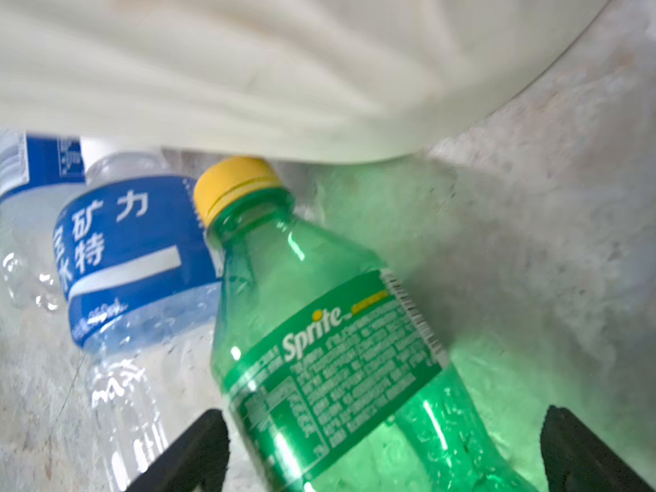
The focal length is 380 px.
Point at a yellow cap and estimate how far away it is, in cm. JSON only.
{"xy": [239, 175], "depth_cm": 12.4}
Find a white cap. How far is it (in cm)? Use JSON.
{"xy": [94, 157], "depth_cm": 15.9}
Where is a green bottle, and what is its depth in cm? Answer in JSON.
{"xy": [346, 326], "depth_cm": 9.2}
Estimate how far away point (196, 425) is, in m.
0.086
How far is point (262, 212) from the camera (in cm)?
12.0
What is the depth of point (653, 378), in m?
0.104
